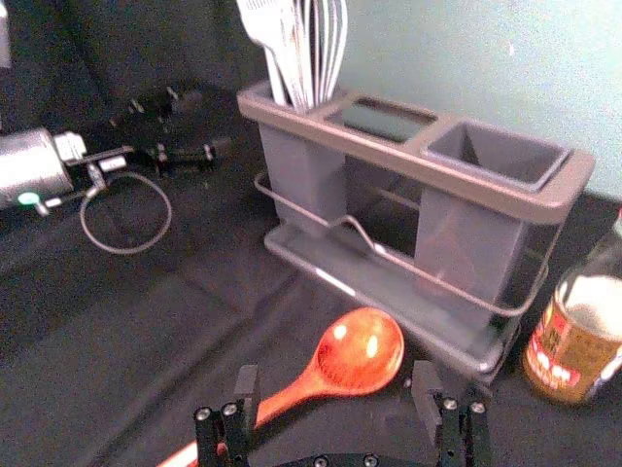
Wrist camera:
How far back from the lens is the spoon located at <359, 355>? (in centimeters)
Around 28.9 centimeters.

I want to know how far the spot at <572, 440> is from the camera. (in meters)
The depth is 0.248 meters.

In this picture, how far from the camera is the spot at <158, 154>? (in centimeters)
The camera is 35.6 centimeters from the spot at <158, 154>.

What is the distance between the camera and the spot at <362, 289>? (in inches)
That's 13.5 inches.

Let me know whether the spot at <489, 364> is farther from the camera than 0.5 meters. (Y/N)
N

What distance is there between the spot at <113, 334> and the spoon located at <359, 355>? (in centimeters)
About 22.2 centimeters.

